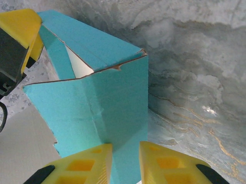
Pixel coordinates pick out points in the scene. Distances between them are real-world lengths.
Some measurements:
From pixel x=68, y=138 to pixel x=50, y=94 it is 3.9 cm.
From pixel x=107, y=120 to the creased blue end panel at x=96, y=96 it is 1.7 cm.
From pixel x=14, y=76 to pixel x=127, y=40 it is 11.4 cm.
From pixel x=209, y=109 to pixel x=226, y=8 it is 5.3 cm.
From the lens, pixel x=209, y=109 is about 8.9 cm away.
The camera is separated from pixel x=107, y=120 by 8.2 cm.
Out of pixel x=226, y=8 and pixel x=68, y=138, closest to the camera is pixel x=226, y=8.
